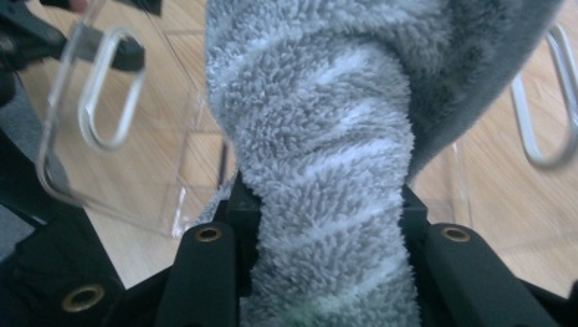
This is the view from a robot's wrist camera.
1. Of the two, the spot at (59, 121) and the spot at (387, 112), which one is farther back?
spot at (59, 121)
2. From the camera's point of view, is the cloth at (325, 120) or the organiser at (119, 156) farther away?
organiser
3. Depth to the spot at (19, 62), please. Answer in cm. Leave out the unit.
17.4
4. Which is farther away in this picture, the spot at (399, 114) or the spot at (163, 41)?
spot at (163, 41)
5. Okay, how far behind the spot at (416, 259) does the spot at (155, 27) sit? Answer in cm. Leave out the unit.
28.2
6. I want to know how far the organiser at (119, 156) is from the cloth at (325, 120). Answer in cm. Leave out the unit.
28.2
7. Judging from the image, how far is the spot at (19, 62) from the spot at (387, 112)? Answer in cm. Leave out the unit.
20.4
